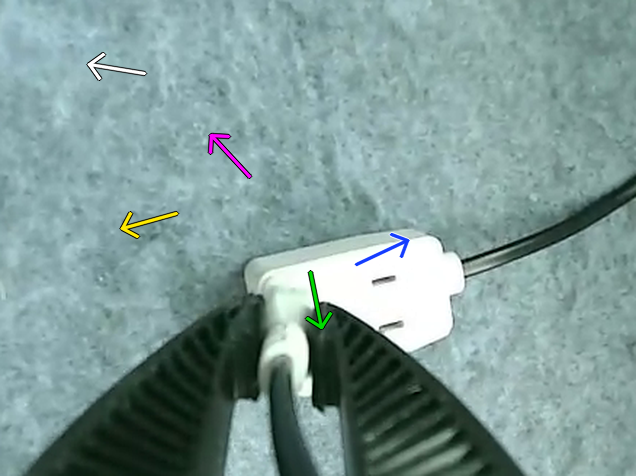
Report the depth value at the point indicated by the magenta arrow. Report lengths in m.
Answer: 0.163 metres
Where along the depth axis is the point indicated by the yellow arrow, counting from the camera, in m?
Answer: 0.160 metres
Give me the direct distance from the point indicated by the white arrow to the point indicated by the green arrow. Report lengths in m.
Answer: 0.084 metres
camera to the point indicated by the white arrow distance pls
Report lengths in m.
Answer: 0.152 metres
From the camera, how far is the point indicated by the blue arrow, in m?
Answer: 0.165 metres
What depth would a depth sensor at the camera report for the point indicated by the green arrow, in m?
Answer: 0.123 metres
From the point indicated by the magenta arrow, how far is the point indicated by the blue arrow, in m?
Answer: 0.056 metres
